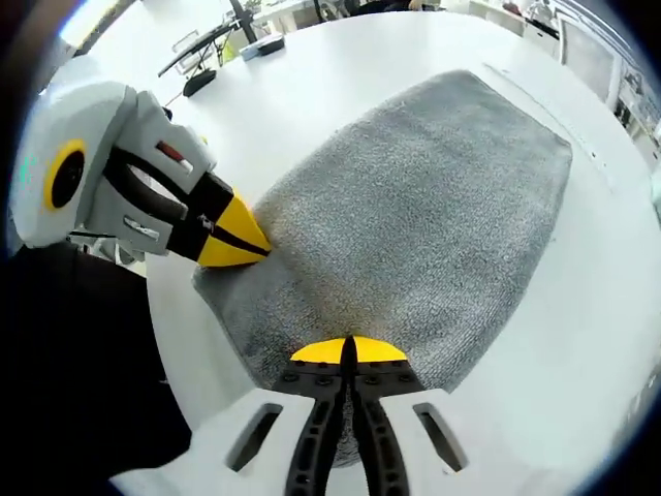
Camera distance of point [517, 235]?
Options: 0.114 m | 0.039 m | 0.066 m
0.114 m
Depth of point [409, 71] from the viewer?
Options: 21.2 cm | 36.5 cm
21.2 cm
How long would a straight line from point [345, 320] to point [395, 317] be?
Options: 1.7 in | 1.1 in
1.1 in
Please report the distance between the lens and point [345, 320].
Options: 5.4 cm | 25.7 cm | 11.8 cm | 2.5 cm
11.8 cm
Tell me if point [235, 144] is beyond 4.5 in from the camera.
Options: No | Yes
Yes
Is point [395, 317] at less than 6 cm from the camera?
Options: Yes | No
No
